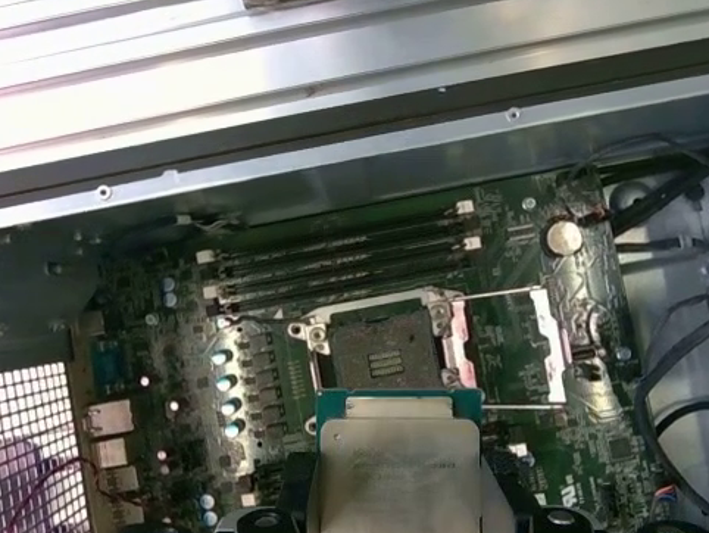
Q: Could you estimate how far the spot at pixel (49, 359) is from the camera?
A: 0.291 metres
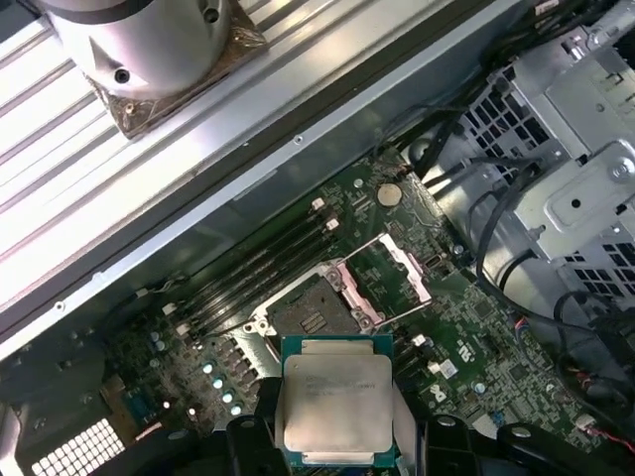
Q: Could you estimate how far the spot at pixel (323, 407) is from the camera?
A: 0.153 metres
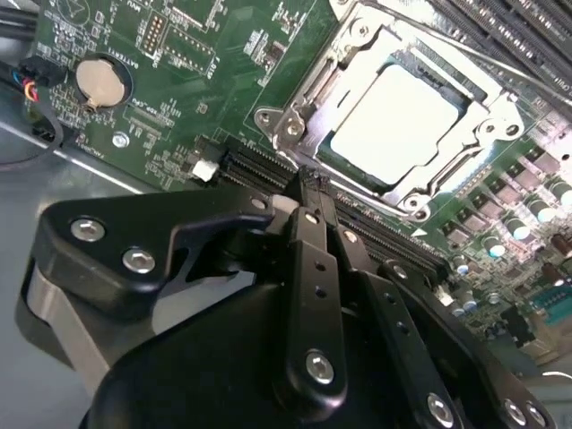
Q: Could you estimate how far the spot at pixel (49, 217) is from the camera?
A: 0.068 metres
